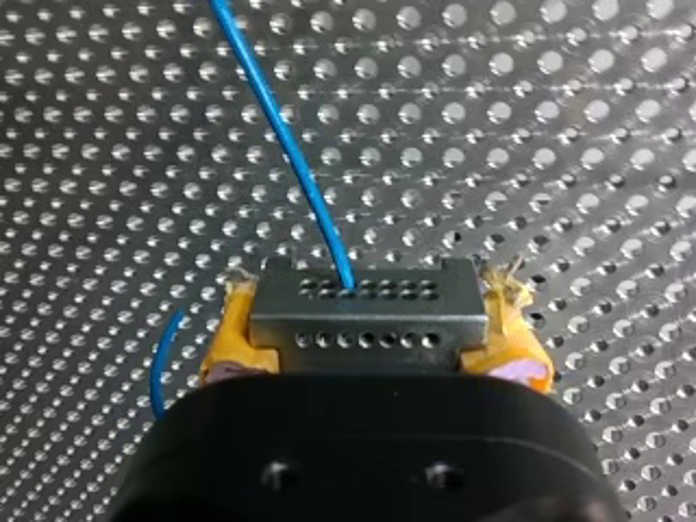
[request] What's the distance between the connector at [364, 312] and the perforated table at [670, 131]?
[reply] 20.5cm
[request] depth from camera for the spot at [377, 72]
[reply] 29.6cm
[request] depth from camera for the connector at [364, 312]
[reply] 12.1cm
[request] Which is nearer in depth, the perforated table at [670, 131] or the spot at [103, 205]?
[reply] the perforated table at [670, 131]
